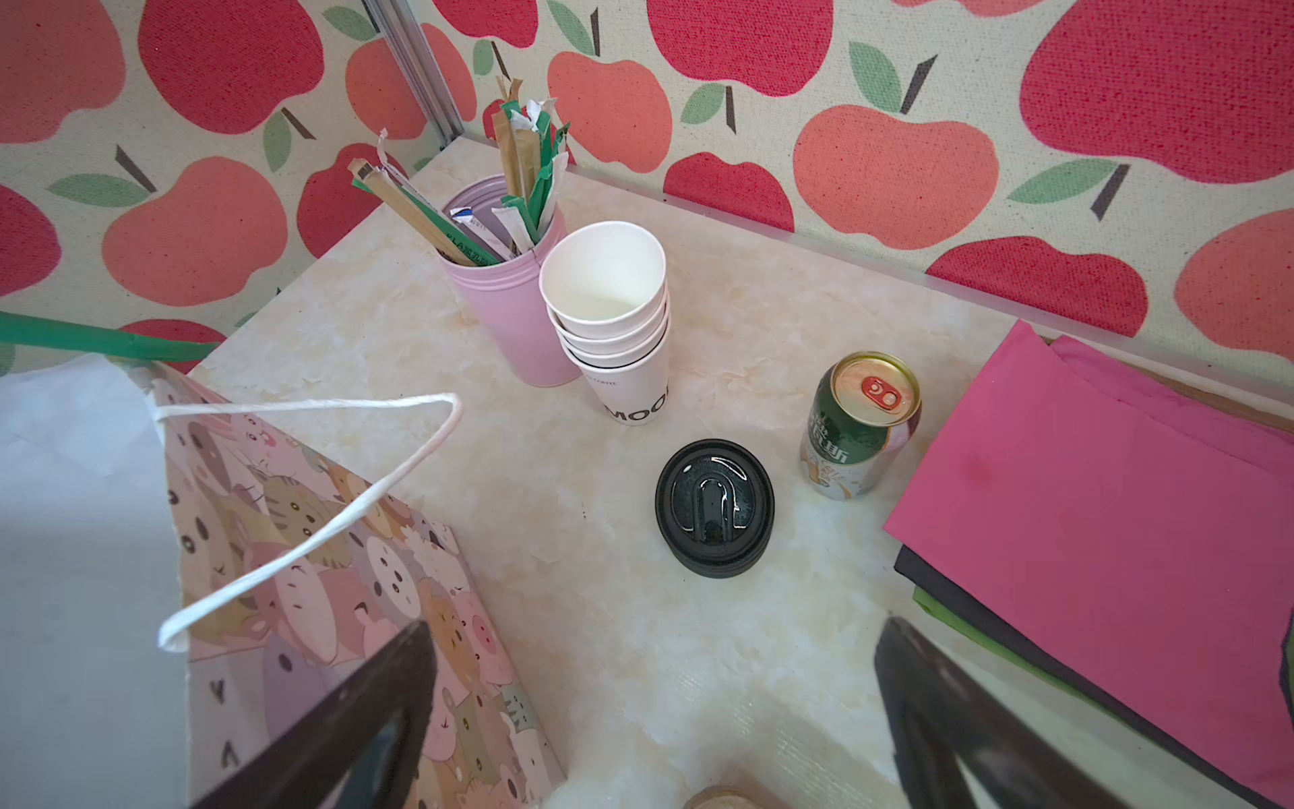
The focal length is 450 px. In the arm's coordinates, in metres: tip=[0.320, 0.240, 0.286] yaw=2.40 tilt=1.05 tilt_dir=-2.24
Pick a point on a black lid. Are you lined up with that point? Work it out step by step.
Black lid: pixel (712, 487)
Where the gripper would land, going straight down: (697, 683)
Offset right in the image ≈ 0.019 m
Offset up in the image ≈ 0.112 m
Image right, in the arm's axes = (cos(yaw), sin(yaw)) = (cos(2.40), sin(2.40)) = (-0.737, 0.675)
Image up, in the arm's axes = (-sin(yaw), cos(yaw)) = (-0.675, -0.737)
Move = offset right × image right + offset up × image up = 0.019 × (-0.737, 0.675) + 0.112 × (-0.675, -0.737) = (-0.090, -0.070) m
Goal = tip + move = (0.320, 0.240) + (-0.090, -0.070) = (0.230, 0.170) m
Distance to move = √((-0.090)² + (-0.070)²) = 0.114 m
Lined up (within 0.02 m)? 0.114 ≥ 0.02, so no
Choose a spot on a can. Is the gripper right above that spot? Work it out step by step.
Can: pixel (865, 414)
Where the gripper would land, going straight down: (697, 683)
Offset right in the image ≈ 0.115 m
Offset up in the image ≈ 0.132 m
Image right, in the arm's axes = (cos(yaw), sin(yaw)) = (cos(2.40), sin(2.40)) = (-0.737, 0.675)
Image up, in the arm's axes = (-sin(yaw), cos(yaw)) = (-0.675, -0.737)
Move = offset right × image right + offset up × image up = 0.115 × (-0.737, 0.675) + 0.132 × (-0.675, -0.737) = (-0.174, -0.020) m
Goal = tip + move = (0.320, 0.240) + (-0.174, -0.020) = (0.146, 0.220) m
Distance to move = √((-0.174)² + (-0.020)²) = 0.175 m
Lined up (within 0.02 m)? 0.175 ≥ 0.02, so no
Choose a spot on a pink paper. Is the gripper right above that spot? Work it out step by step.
Pink paper: pixel (1112, 532)
Where the gripper would land, going straight down: (697, 683)
Offset right in the image ≈ 0.270 m
Offset up in the image ≈ 0.074 m
Image right, in the arm's axes = (cos(yaw), sin(yaw)) = (cos(2.40), sin(2.40)) = (-0.737, 0.675)
Image up, in the arm's axes = (-sin(yaw), cos(yaw)) = (-0.675, -0.737)
Move = offset right × image right + offset up × image up = 0.270 × (-0.737, 0.675) + 0.074 × (-0.675, -0.737) = (-0.249, 0.128) m
Goal = tip + move = (0.320, 0.240) + (-0.249, 0.128) = (0.071, 0.368) m
Distance to move = √((-0.249)² + 0.128²) = 0.280 m
Lined up (within 0.02 m)? 0.280 ≥ 0.02, so no
